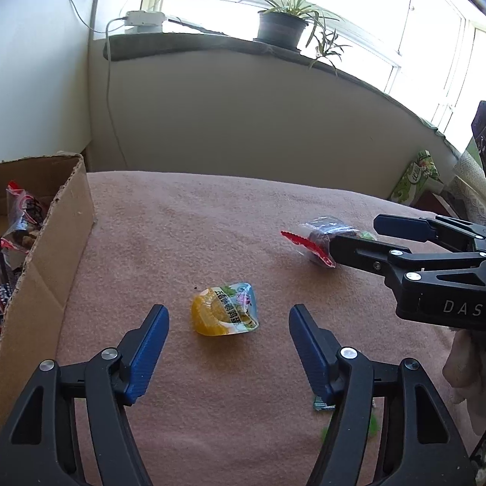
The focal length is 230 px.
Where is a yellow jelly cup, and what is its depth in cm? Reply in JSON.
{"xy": [224, 314], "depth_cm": 13.1}
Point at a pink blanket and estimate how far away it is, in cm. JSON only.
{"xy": [178, 232], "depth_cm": 18.8}
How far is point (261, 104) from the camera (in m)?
0.535
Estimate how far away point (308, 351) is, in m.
0.084
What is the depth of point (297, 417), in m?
0.107
